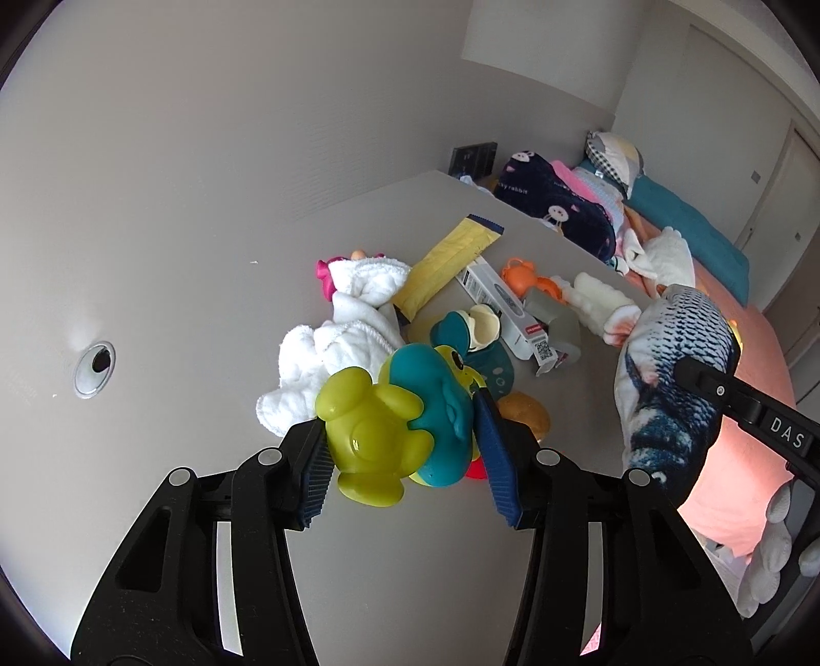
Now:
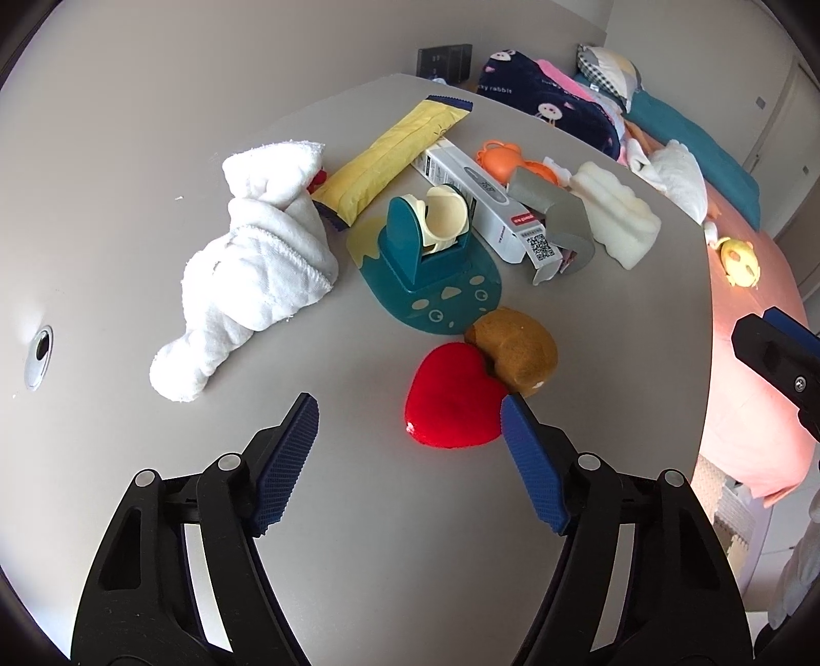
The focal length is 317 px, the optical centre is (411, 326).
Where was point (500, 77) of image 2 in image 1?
[519, 178]
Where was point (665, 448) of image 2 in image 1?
hidden
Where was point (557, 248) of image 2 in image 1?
[555, 351]
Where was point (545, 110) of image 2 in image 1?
[554, 213]
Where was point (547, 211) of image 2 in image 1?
[550, 323]
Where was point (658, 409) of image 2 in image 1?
[621, 464]
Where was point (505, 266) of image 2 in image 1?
[517, 362]
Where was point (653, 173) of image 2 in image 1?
[646, 261]
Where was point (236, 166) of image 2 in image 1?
[341, 269]
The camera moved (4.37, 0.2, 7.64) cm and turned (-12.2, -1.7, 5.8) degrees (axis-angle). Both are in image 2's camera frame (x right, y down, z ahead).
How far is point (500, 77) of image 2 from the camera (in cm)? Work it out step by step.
In image 1: (519, 178)
Lens distortion: too large to triangulate
Depth by eye ≈ 44.5 cm
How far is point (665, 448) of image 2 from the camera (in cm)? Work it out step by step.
In image 1: hidden, so can't triangulate
Depth by eye ≈ 14.0 cm
